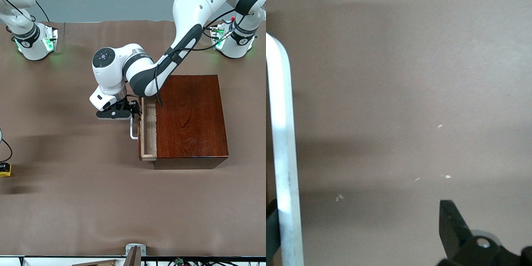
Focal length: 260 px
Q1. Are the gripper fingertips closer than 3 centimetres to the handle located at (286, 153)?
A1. Nope

